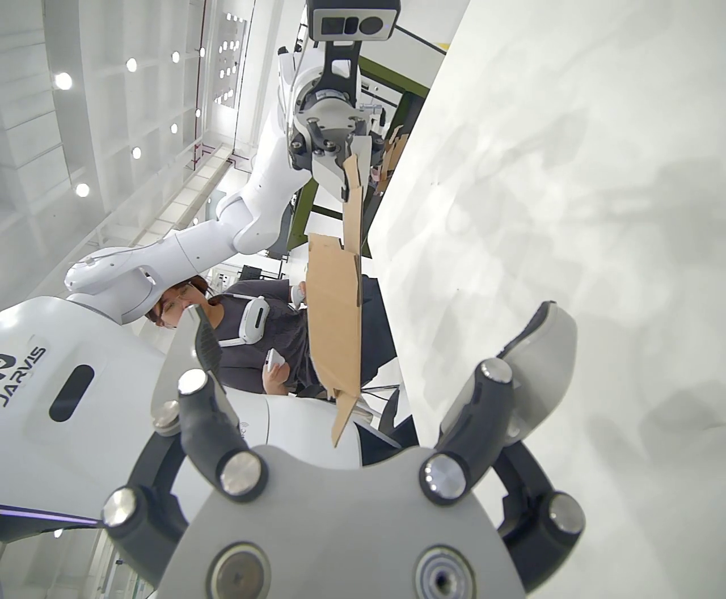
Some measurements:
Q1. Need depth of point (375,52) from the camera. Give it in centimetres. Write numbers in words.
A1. One hundred twenty-three centimetres

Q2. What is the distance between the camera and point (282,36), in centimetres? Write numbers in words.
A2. Five hundred eleven centimetres

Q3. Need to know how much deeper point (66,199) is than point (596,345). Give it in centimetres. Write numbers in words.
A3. Three hundred fifty-five centimetres

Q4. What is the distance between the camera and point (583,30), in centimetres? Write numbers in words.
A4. Twenty-four centimetres

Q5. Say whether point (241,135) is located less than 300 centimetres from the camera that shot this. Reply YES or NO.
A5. NO

